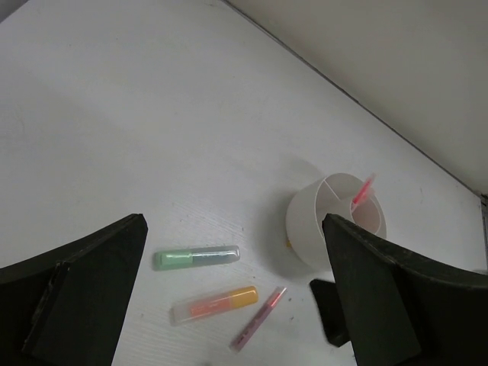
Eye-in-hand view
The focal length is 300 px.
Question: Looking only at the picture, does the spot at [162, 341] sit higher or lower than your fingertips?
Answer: lower

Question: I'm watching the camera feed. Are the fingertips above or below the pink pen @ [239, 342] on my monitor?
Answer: above

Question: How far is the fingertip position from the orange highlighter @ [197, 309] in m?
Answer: 0.273 metres

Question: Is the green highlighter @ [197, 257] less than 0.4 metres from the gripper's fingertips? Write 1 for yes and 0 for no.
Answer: 1

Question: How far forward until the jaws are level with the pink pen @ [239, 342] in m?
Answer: 0.007 metres

